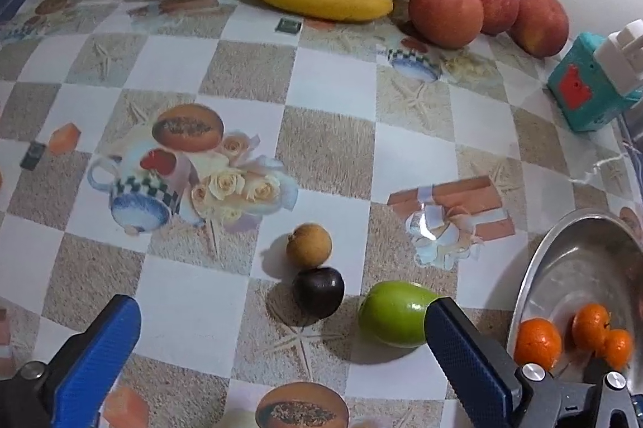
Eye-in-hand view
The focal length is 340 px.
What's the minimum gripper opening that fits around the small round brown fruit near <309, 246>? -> 0.025 m.
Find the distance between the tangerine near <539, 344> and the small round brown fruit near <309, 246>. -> 0.162 m.
